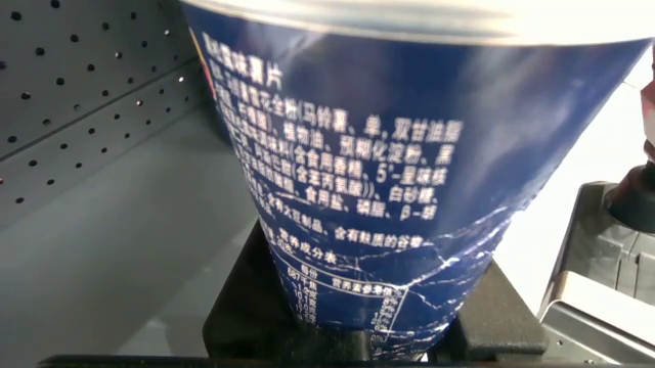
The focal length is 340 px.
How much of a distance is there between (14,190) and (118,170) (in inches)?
3.03

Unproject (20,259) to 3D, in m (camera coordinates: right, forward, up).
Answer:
(-0.247, 0.265, -0.057)

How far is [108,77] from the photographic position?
284 mm

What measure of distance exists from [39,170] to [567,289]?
0.594 metres

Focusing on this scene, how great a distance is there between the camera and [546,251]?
51.5cm

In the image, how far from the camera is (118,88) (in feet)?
0.970

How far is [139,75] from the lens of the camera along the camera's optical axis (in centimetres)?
30.7

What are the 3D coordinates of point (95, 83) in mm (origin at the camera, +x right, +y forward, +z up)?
(-195, 278, 88)

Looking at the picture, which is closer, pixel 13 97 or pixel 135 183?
pixel 13 97

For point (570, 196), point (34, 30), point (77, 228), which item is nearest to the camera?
point (34, 30)

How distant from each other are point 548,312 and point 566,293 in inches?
1.32

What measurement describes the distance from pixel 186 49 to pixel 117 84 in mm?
77

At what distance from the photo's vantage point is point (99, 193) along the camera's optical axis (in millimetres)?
308

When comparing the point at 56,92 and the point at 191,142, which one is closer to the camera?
the point at 56,92

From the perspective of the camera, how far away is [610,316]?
405 mm

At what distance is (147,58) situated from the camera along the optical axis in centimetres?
30.6

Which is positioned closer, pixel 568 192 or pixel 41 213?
pixel 41 213

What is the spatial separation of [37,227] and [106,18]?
0.182 m

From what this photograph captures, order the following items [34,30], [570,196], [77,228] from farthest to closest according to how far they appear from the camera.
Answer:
[570,196] > [77,228] > [34,30]

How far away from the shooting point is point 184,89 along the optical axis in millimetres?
357

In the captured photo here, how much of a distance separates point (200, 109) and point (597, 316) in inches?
21.22

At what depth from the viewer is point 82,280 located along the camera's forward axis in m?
0.260

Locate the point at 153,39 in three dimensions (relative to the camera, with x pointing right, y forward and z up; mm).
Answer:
(-158, 300, 135)
